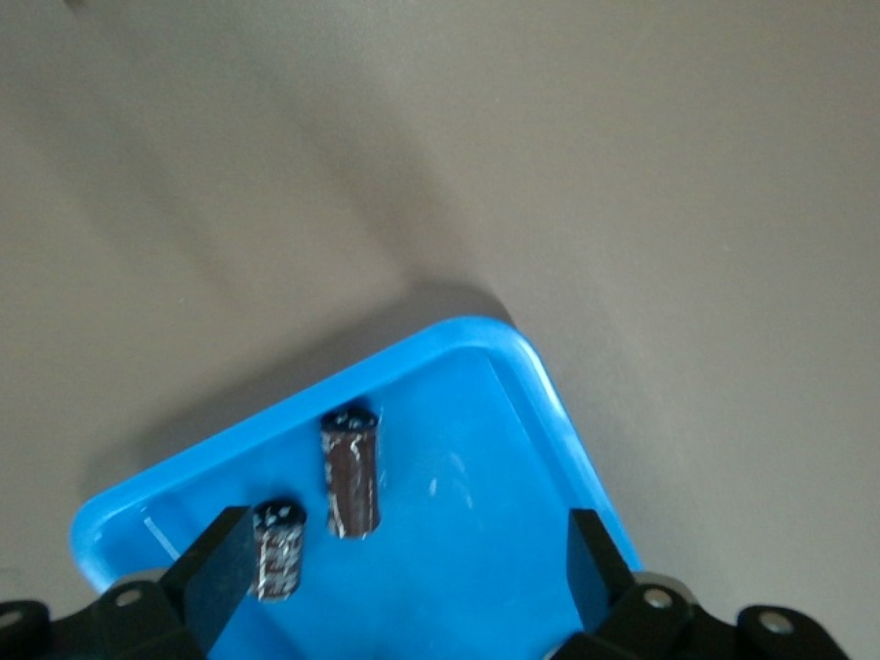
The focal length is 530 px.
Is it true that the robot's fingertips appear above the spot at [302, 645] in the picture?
Yes.
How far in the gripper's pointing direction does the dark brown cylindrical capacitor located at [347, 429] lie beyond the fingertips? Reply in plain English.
9.7 cm in the pointing direction.
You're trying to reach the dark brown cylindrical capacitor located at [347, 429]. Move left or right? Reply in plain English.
left
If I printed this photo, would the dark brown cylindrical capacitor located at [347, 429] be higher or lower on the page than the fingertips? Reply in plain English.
The dark brown cylindrical capacitor located at [347, 429] is higher in the photo.
